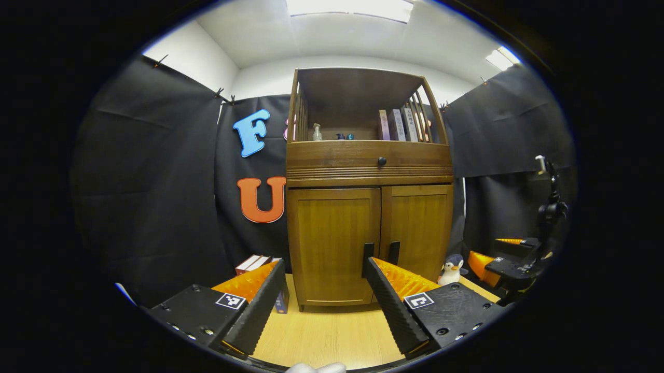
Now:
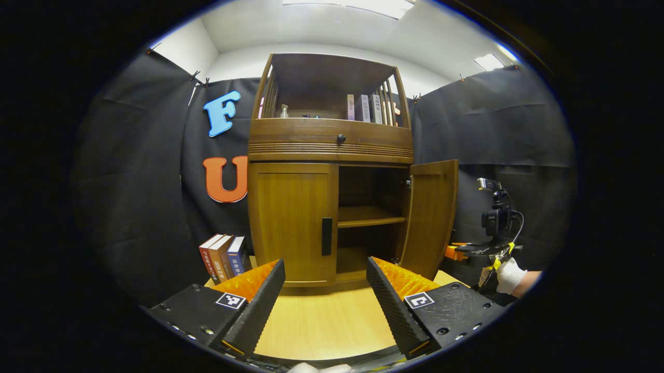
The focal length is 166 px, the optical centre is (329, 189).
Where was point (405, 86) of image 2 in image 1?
[435, 96]
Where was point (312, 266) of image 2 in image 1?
[350, 286]
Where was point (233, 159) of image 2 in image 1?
[268, 180]
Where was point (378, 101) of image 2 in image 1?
[411, 115]
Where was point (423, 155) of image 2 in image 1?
[457, 168]
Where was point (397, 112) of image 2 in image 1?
[429, 123]
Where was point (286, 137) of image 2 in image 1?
[325, 161]
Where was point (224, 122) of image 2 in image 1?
[256, 141]
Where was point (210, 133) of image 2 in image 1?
[243, 154]
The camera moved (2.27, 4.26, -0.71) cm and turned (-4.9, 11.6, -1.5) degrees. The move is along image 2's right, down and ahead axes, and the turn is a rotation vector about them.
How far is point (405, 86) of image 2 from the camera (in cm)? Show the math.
Match in image 1: (435, 96)
Lens distortion: too large to triangulate
Depth by eye ≈ 109.6 cm
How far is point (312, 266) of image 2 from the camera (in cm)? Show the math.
Match in image 1: (350, 286)
Lens distortion: too large to triangulate
Depth by eye ≈ 49.6 cm
